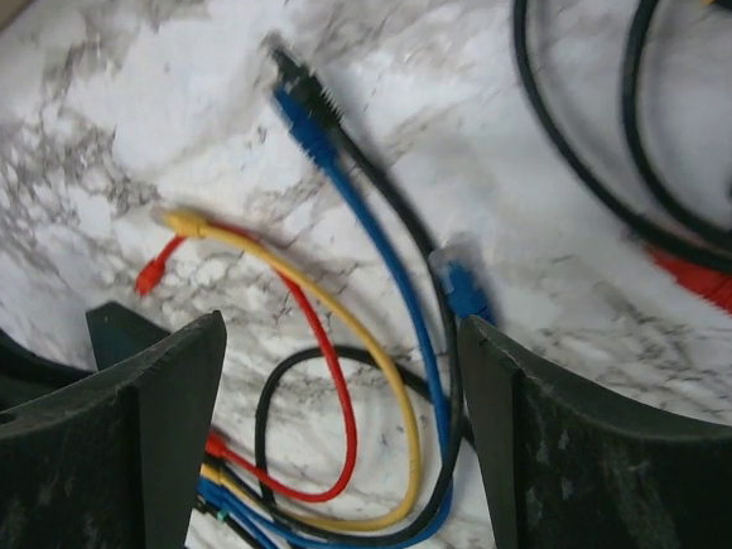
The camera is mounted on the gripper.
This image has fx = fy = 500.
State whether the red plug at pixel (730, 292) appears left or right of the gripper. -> Should be right.
